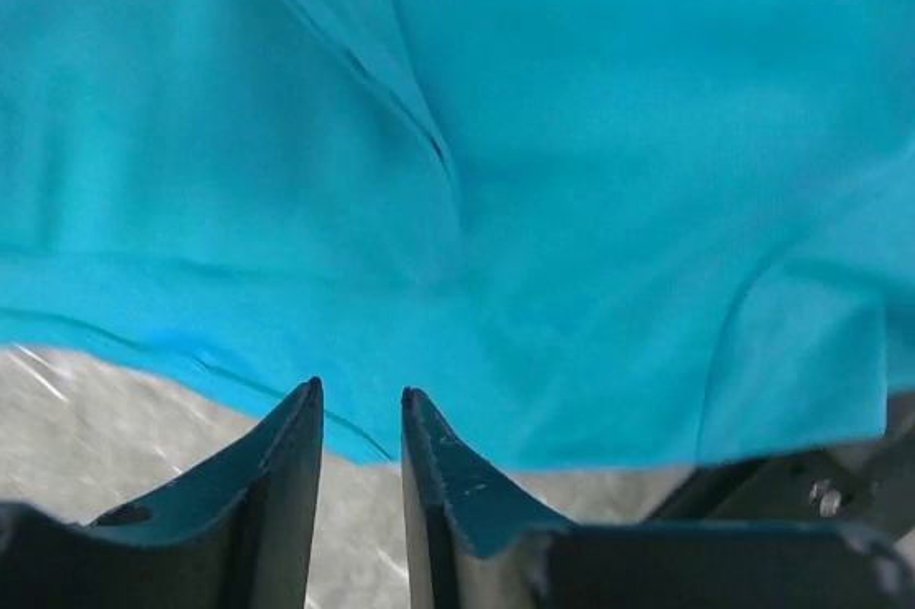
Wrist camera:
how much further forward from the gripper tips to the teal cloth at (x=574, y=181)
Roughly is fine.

Close to 88 mm.

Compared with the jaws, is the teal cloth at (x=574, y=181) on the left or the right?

Right!

